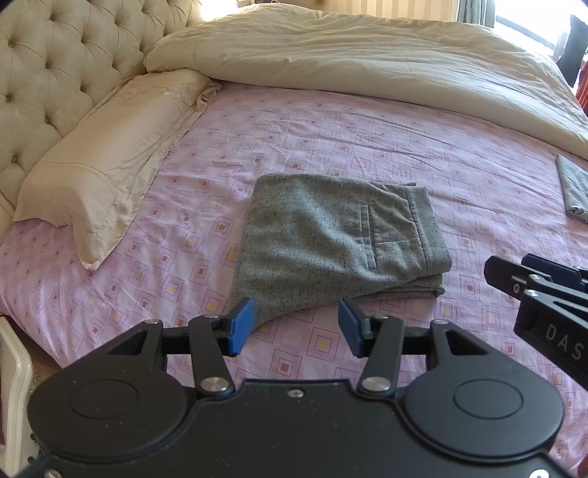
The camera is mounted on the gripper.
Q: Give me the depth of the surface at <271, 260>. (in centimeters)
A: That's 36.9 centimeters.
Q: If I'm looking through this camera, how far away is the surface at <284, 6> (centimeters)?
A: The surface at <284, 6> sits about 95.3 centimeters away.
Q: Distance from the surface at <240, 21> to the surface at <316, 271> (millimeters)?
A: Around 1055 millimeters, point to point.
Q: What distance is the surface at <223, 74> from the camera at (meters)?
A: 0.722 meters or so.
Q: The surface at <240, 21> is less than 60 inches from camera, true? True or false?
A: true
